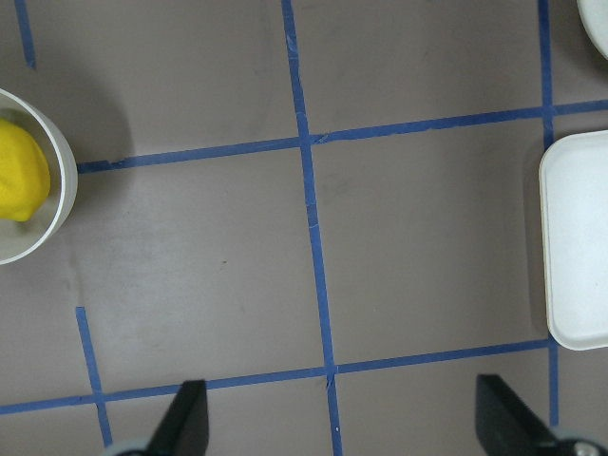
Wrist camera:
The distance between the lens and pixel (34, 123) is 40.8 centimetres.
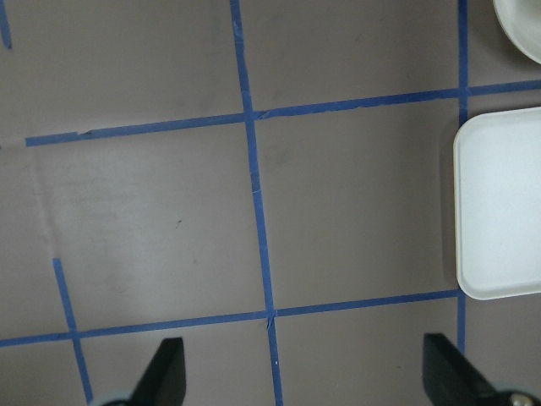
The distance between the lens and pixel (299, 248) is 47.3 centimetres.
